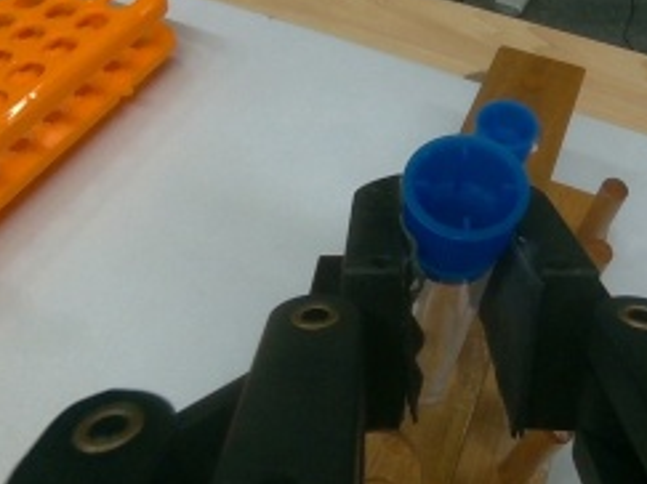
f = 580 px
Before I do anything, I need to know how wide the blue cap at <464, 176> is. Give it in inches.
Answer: 0.7
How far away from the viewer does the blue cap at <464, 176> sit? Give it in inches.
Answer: 3.4
